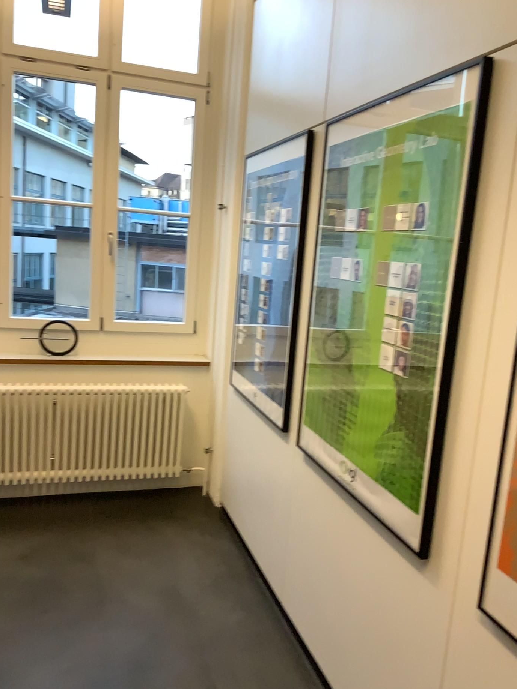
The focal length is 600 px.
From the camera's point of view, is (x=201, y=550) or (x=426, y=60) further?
(x=201, y=550)

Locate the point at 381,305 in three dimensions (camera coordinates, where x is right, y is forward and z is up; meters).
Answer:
(0.39, 1.88, 0.12)

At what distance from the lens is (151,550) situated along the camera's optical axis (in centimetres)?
317

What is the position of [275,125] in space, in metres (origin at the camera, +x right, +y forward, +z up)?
(0.08, 2.98, 1.09)

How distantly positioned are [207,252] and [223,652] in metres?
2.34

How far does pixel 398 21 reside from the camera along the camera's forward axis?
1.85 meters

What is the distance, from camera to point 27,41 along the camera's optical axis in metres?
3.49

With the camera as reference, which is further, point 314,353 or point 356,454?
point 314,353

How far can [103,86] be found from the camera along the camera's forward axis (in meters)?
3.62

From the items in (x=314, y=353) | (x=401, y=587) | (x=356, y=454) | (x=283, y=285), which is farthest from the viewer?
(x=283, y=285)

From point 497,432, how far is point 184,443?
9.09 ft

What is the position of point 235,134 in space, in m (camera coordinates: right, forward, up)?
(-0.13, 3.43, 1.21)

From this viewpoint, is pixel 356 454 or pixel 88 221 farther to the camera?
pixel 88 221

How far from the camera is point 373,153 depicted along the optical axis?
6.47ft

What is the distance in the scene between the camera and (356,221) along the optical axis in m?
2.07

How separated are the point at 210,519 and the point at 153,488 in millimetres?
544

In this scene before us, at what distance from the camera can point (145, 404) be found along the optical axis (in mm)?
3777

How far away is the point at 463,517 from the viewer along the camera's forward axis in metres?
1.51

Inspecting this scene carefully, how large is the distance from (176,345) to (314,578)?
6.57 ft

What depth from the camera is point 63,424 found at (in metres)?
3.66

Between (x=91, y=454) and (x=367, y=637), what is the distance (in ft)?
7.44

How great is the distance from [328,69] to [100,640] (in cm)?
247

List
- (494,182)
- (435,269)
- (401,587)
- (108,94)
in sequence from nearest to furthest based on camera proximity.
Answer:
1. (494,182)
2. (435,269)
3. (401,587)
4. (108,94)
